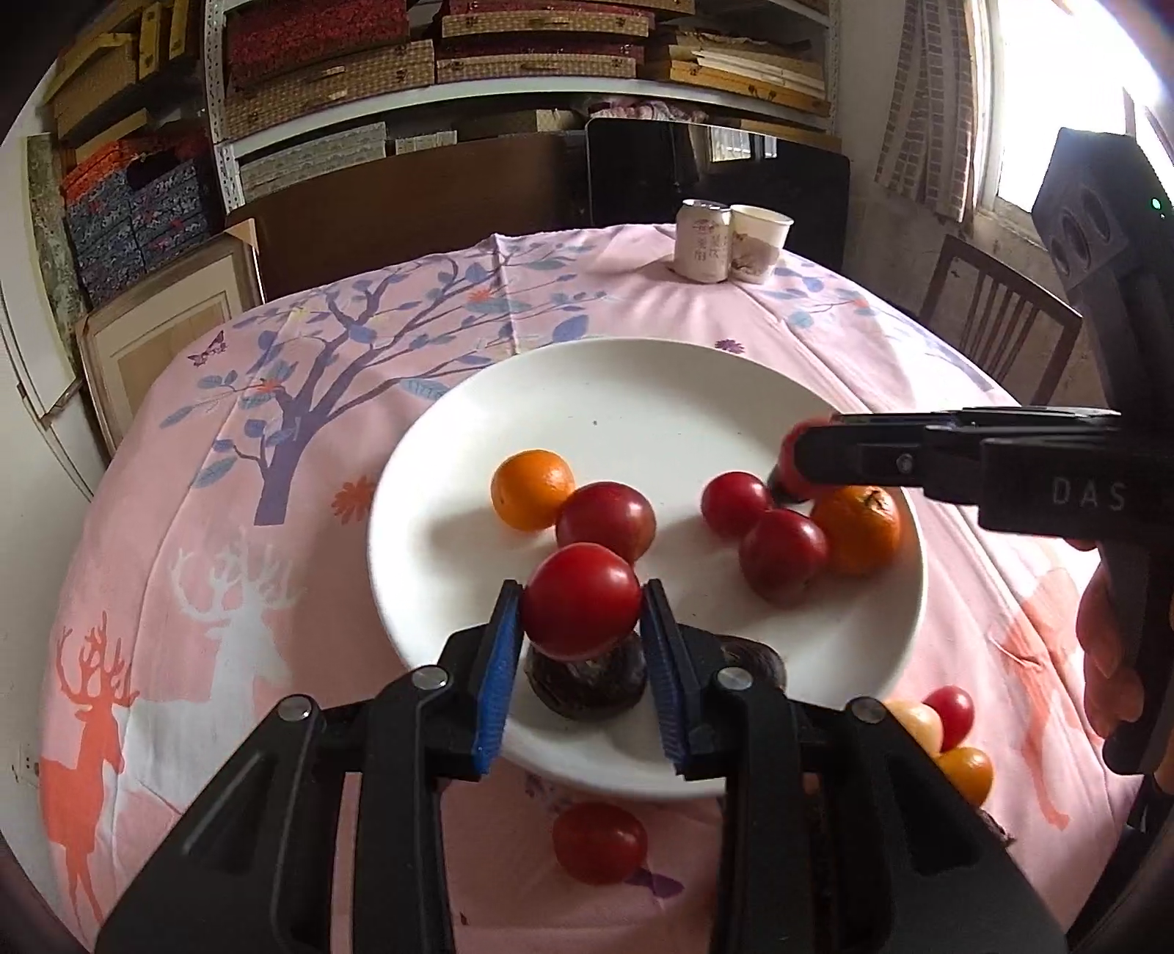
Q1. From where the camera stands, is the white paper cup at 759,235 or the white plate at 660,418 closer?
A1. The white plate.

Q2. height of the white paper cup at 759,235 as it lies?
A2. 8.1 centimeters.

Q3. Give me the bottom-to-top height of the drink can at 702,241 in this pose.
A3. 8.3 centimeters.

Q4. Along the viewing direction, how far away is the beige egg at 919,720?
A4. 10.9 centimeters.

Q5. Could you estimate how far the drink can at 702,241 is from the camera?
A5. 42.8 centimeters.

